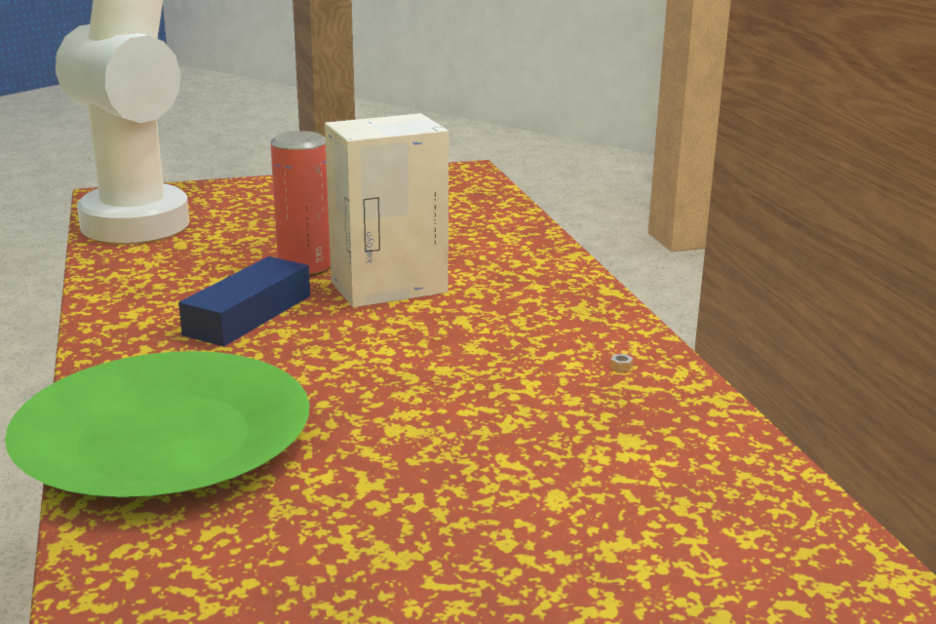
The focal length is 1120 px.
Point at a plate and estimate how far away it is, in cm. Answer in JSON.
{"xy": [157, 423], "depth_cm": 82.7}
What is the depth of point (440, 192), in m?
1.02
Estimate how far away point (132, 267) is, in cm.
111.8
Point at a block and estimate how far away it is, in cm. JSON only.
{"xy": [244, 300], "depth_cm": 96.8}
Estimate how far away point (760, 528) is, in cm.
72.1
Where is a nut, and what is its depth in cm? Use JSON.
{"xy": [621, 363], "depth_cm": 91.8}
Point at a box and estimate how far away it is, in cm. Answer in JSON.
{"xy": [388, 208], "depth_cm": 101.0}
